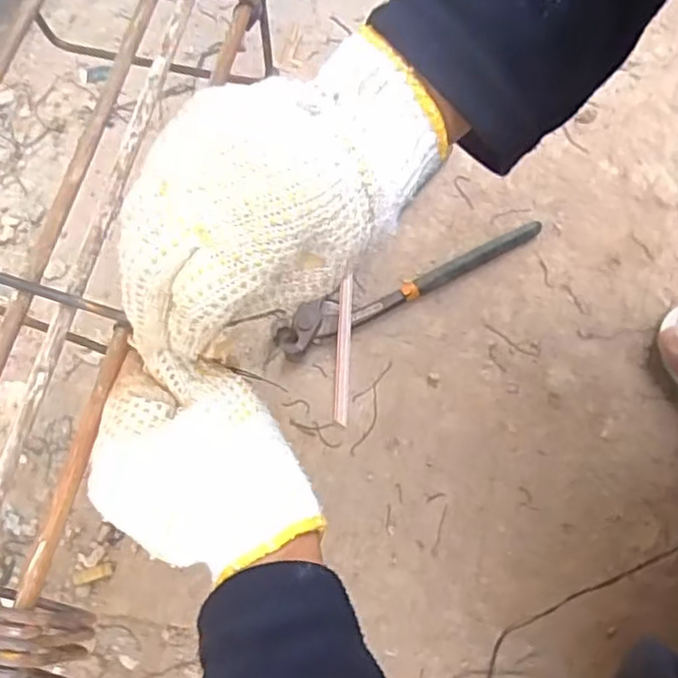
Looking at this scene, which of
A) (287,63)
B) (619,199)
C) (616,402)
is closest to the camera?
(616,402)

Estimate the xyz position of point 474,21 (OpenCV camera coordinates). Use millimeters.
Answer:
(49, -113, 250)

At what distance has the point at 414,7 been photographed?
26.0 cm

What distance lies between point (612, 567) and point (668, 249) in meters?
0.25

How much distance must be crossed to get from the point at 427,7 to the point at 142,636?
0.41 meters

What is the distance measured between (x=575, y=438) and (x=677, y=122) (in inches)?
11.40

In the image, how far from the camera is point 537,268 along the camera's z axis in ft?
1.77

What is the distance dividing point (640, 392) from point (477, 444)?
131mm

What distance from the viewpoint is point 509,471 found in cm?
48.6

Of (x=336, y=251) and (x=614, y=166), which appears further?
(x=614, y=166)

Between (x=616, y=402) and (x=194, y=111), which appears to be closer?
(x=194, y=111)

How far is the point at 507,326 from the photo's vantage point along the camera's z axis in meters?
0.52

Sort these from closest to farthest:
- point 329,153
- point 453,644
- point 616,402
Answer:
point 329,153 → point 453,644 → point 616,402

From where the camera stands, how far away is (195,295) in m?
0.24

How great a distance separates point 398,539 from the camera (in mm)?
470

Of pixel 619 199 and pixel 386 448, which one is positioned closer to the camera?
pixel 386 448

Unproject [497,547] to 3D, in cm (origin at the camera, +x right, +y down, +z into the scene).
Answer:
(11.1, 14.6, 46.8)

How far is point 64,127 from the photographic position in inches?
23.54

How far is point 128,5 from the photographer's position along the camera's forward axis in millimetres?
659

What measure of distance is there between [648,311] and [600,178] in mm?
116

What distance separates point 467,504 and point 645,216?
274 mm

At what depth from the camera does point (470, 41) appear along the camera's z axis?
9.95 inches

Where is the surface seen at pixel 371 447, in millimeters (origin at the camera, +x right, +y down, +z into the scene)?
(23, 79, 490)
